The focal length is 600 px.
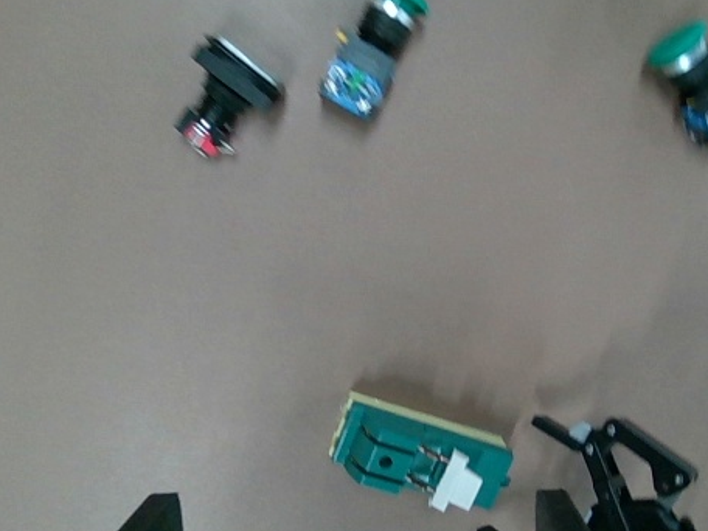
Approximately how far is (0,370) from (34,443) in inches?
2.13

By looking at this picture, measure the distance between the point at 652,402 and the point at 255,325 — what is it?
0.975 ft

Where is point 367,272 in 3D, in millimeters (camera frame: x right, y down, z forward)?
(9, 5, 402)

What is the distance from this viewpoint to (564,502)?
0.440 ft

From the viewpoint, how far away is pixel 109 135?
1.244 feet

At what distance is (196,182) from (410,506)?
0.27 m

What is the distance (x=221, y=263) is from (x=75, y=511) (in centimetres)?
20.4

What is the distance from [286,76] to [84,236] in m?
0.16

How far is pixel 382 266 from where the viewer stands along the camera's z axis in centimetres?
40.2

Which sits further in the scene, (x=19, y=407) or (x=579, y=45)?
(x=19, y=407)

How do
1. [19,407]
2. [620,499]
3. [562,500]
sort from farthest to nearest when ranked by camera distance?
1. [19,407]
2. [620,499]
3. [562,500]

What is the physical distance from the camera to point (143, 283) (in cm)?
39.6

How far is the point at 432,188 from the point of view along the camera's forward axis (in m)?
0.39

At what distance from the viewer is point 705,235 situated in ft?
1.34

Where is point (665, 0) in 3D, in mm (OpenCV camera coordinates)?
(203, -173, 379)

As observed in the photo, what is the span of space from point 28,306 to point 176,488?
0.511ft

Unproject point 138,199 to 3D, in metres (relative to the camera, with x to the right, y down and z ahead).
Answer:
(-0.133, -0.041, 0.387)

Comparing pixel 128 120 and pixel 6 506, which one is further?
pixel 6 506

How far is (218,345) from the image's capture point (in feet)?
1.33

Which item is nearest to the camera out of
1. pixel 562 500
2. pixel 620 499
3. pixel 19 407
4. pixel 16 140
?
pixel 562 500

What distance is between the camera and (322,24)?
1.220 ft

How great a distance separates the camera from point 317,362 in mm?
411

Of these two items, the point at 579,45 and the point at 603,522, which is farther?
the point at 579,45
